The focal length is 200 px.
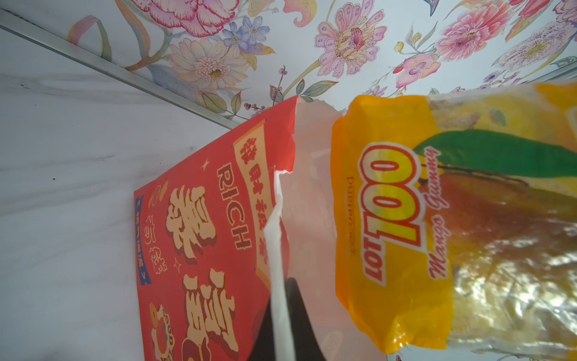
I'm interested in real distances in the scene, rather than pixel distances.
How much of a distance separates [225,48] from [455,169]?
394mm

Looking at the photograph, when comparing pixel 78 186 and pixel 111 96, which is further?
pixel 111 96

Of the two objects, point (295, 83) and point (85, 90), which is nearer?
point (85, 90)

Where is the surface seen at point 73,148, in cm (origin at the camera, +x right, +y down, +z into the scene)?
(-26.6, -3.2, 25.4)

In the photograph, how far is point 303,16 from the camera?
344 mm

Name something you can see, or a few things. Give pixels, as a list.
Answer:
- white inner wall [312,219]

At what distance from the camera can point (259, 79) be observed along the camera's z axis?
0.440 m

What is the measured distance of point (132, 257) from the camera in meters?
0.262

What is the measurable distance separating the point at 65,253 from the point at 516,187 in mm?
368

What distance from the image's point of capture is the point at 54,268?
0.691 feet

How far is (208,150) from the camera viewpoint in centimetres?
17.5

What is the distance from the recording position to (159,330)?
208mm

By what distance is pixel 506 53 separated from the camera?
475mm

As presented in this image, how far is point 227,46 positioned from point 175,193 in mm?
284

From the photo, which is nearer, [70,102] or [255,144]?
[255,144]

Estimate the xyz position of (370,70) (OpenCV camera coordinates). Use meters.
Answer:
(0.195, -0.226, 0.468)

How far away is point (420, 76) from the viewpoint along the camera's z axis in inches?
19.78
